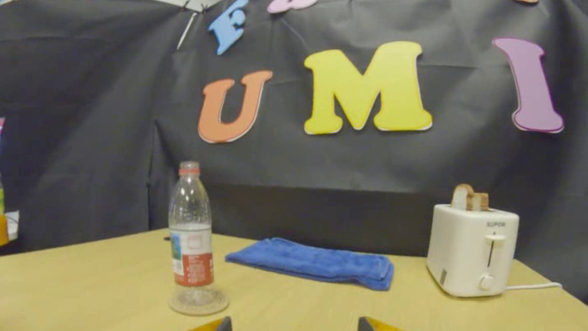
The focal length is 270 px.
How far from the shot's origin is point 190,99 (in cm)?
108.9

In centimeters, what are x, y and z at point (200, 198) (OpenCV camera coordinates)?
(-13.1, 4.9, 34.7)

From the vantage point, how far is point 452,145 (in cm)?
54.3

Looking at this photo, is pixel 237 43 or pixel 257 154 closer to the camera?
pixel 257 154

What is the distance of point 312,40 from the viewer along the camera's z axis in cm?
81.7

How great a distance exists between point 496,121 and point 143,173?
1.364m

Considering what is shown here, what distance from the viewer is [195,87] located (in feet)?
3.642

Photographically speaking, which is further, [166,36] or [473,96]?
[166,36]

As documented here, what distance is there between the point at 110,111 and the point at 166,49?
51.8 centimetres

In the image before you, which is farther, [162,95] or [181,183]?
[162,95]

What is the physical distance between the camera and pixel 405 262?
54.1 centimetres

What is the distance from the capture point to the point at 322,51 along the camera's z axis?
78.7 cm

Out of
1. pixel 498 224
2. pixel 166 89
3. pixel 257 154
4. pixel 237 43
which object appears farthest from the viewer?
pixel 166 89

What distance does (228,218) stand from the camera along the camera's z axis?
0.847 meters

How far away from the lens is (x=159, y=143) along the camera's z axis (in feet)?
3.695

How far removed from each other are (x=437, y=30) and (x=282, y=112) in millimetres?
577

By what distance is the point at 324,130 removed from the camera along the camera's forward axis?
74.2cm

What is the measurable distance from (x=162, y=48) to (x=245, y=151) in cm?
98.2

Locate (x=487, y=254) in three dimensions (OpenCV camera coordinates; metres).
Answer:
(0.307, 0.143, 0.305)

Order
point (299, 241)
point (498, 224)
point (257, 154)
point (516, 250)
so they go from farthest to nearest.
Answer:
point (257, 154) > point (299, 241) > point (516, 250) > point (498, 224)

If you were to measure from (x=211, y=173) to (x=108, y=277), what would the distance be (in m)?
0.583

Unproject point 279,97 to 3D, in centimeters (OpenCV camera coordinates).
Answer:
(-4.6, -25.7, 84.3)

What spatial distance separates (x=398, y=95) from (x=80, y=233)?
1322mm
